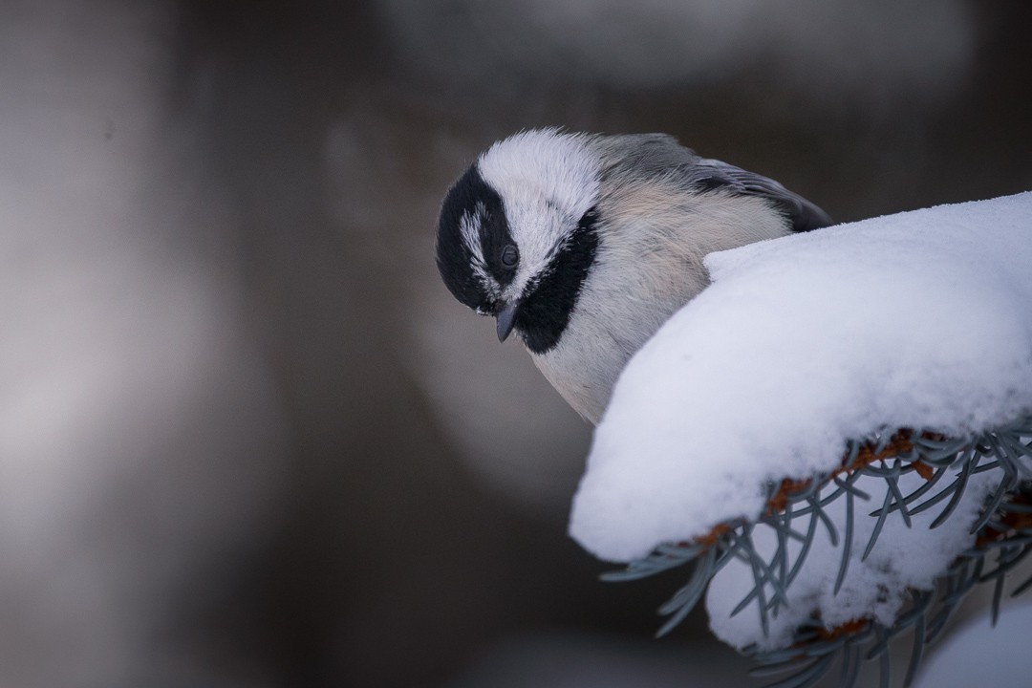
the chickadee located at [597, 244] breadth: 6.8 centimeters
